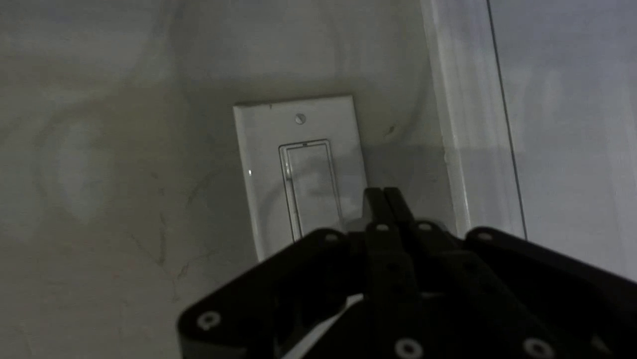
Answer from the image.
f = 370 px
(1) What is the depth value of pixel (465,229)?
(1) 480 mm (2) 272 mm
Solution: (2) 272 mm
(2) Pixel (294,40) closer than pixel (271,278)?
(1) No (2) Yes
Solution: (1) No
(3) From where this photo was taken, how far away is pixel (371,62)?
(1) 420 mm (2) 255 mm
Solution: (2) 255 mm
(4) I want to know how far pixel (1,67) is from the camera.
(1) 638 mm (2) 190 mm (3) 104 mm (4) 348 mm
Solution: (2) 190 mm
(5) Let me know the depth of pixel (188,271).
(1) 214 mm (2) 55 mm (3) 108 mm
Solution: (1) 214 mm
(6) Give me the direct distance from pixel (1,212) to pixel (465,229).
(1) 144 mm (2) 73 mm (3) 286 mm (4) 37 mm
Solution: (3) 286 mm
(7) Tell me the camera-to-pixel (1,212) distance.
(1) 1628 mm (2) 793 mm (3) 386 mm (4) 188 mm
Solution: (4) 188 mm
